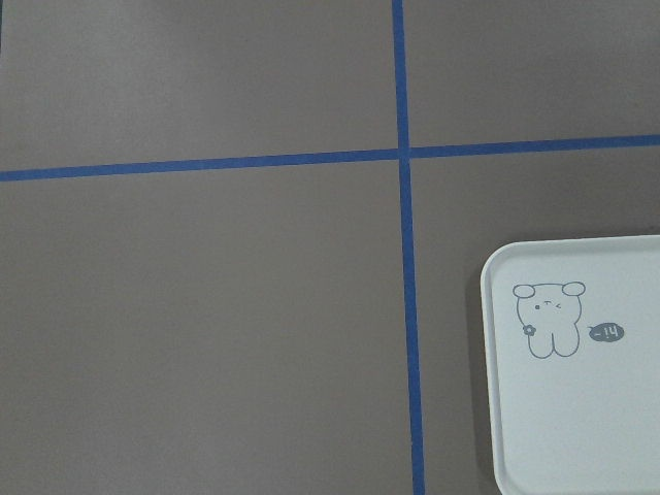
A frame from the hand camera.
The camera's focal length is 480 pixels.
Looking through the camera, pixel (411, 317) is about 16 in away.
The camera sees pixel (105, 300) at a depth of 18 in.
Measured from the camera, pixel (331, 452) is 16 in away.
Going straight from pixel (409, 29) to pixel (411, 317) covers 10 in.
From the look of it, pixel (461, 58) is 17 in from the camera.
The camera's distance to pixel (103, 242) comes out to 18 in.
